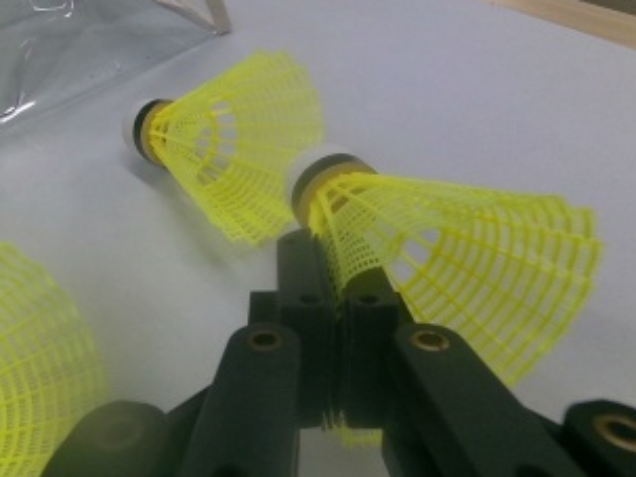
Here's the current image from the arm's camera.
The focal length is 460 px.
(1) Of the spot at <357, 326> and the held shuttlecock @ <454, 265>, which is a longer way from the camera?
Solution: the held shuttlecock @ <454, 265>
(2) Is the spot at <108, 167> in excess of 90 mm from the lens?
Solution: yes
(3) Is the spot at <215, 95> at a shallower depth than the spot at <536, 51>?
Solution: yes
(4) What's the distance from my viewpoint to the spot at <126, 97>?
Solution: about 230 mm
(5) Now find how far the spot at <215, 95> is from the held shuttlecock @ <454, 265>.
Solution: about 100 mm
